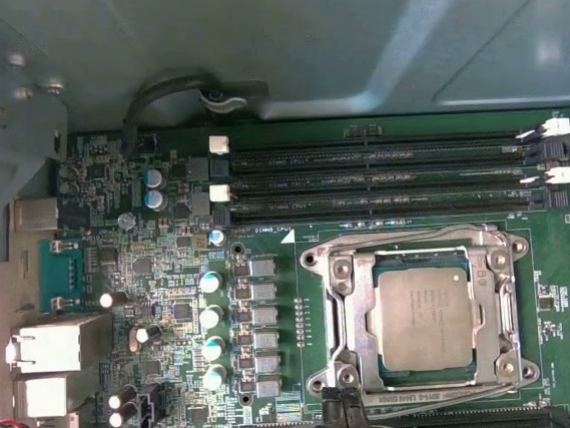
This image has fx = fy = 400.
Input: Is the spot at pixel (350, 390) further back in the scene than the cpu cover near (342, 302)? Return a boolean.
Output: false
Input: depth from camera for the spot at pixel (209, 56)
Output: Roughly 5.2 inches.
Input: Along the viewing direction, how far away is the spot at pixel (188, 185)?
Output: Roughly 7.1 inches.
